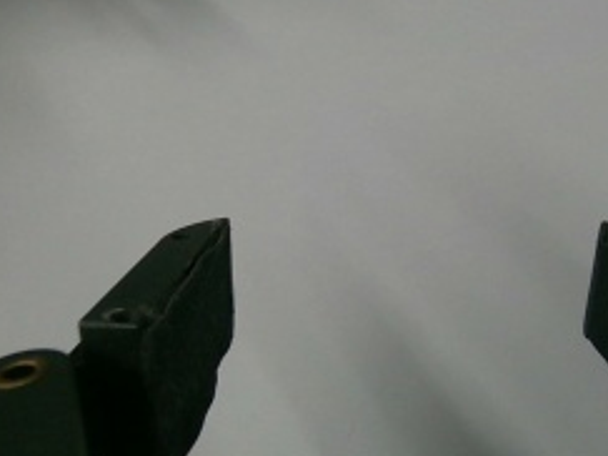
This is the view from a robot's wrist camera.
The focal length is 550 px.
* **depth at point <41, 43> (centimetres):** 31.6
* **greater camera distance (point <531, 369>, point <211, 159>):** point <211, 159>
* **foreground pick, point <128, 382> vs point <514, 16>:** point <128, 382>
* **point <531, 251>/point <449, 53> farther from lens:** point <449, 53>
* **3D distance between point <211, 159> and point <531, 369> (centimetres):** 14.9
